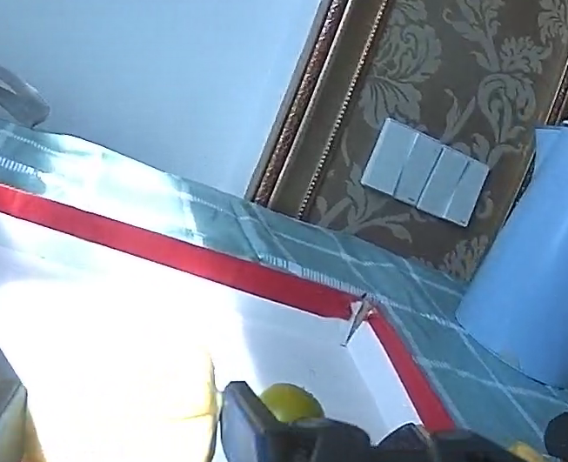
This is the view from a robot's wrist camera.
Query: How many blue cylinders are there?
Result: There is one blue cylinder.
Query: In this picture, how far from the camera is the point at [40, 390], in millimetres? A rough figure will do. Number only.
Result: 129
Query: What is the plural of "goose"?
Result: Geese
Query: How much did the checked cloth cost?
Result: I can't tell the cloth's price from a photo.
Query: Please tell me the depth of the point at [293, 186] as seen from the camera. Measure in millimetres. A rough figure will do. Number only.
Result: 781
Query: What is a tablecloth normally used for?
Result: It is used to cover and protect a table.
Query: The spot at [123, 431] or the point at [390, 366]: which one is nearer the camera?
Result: spot at [123, 431]
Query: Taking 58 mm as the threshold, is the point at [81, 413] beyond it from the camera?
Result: yes
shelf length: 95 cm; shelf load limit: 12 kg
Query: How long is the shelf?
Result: 95 cm
